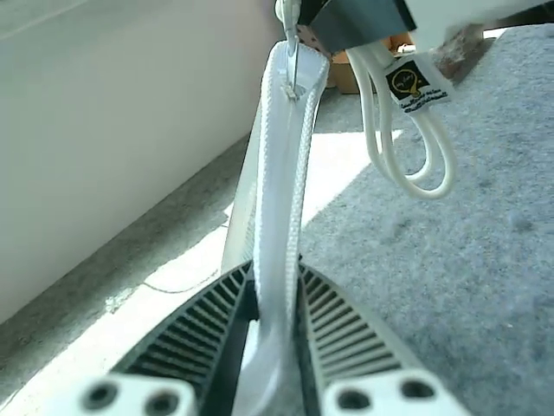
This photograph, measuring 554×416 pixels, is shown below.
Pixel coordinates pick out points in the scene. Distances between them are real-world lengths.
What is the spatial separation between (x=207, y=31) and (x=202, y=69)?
5.4 cm

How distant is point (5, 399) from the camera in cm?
34.1

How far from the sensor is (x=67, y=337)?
1.255 ft

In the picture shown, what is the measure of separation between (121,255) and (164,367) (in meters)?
0.420

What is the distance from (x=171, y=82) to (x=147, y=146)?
0.096 metres

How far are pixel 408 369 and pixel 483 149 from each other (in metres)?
0.344

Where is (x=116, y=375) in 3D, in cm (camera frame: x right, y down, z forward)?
(-3.2, 3.4, 7.8)

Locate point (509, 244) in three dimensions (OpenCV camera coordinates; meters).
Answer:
(0.163, 0.027, 0.275)

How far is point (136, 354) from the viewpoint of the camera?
0.086 m

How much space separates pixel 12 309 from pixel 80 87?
277 millimetres

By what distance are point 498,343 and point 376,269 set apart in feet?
0.312

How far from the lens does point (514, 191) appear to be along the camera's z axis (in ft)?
1.021

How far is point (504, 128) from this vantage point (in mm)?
379

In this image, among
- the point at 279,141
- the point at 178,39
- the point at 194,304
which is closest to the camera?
the point at 194,304

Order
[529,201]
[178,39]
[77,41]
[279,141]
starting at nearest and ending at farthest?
[279,141]
[529,201]
[77,41]
[178,39]

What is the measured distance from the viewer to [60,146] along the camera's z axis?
47.1 cm

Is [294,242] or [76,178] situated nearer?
[294,242]

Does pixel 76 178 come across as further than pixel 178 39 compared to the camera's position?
No

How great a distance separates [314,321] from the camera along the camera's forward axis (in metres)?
0.098

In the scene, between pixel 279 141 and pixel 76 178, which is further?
pixel 76 178

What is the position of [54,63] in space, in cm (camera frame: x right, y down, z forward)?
(-25.3, -16.4, 44.9)

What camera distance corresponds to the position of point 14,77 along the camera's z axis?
1.391 ft

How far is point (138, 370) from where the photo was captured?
3.24 inches
